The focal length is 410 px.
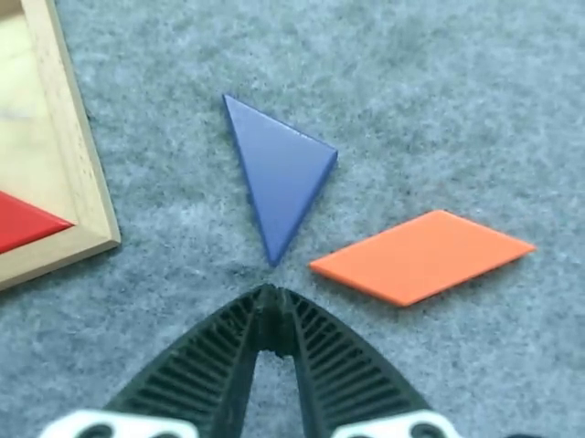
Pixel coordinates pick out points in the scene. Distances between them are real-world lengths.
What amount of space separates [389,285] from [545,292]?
2.28 inches

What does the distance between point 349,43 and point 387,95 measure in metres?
0.028

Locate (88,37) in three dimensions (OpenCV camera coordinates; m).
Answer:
(-0.090, -0.076, 0.172)

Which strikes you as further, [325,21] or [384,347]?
[325,21]

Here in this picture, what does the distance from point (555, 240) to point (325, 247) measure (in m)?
0.085

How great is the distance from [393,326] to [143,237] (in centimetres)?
9.6

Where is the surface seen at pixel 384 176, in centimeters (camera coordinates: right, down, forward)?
(3.1, -1.6, 15.8)

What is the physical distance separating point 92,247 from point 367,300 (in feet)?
0.325

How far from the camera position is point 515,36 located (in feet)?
0.565

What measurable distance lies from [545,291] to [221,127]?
0.443ft

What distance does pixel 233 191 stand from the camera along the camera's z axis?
0.512 ft

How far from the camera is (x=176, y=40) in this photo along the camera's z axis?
171 mm

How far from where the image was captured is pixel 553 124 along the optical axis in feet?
0.534

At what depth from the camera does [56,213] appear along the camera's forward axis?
0.150 m

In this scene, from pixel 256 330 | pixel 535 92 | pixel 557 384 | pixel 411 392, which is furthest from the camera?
pixel 535 92

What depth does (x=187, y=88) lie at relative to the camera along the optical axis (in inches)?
6.54

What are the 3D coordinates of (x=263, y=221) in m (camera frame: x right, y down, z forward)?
(-0.014, 0.001, 0.145)

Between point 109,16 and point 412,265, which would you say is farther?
point 109,16

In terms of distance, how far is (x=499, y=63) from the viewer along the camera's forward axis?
0.169 m

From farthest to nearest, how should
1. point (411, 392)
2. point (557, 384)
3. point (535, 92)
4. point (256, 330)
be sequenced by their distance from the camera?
point (535, 92) → point (557, 384) → point (256, 330) → point (411, 392)

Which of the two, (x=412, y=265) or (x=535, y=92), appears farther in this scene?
(x=535, y=92)

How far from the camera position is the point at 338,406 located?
8.4 centimetres

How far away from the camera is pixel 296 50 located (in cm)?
17.0
